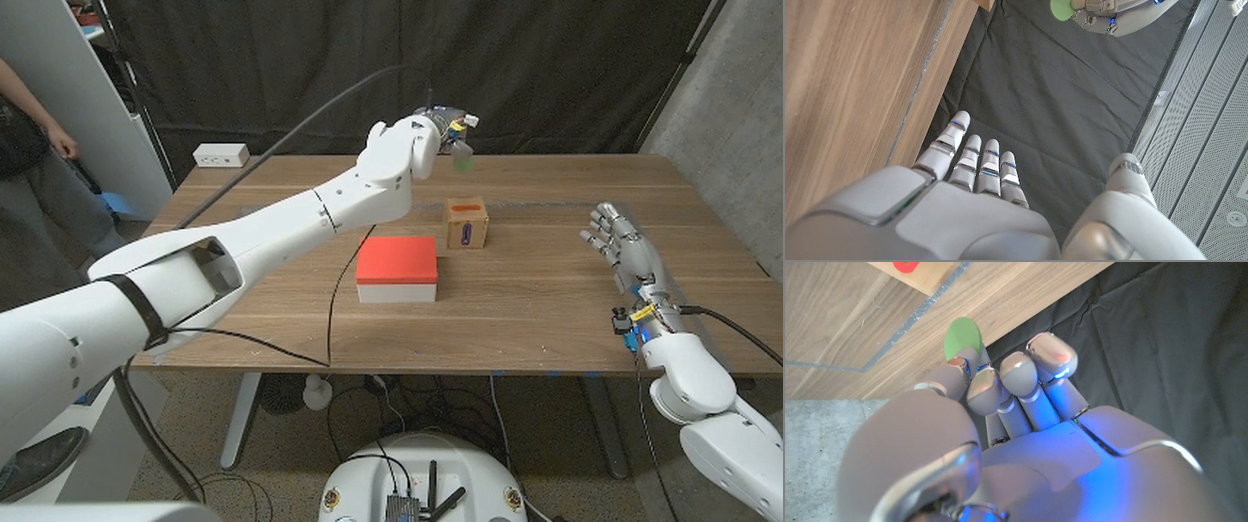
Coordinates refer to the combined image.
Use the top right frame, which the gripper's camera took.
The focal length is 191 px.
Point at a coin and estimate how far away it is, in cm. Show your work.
Location: (1061, 3)
Edges: (1049, 5), (1071, 5)
Size in pixels = 1071 − 1049 = 22 px
Physical size ≈ 3.7 cm
Depth = focal length × physical size ÷ size in pixels = 191 × 3.7 ÷ 22 = 32.1 cm
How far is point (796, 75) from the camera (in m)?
0.150
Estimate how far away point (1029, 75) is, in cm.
74.6
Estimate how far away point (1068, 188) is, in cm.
85.1
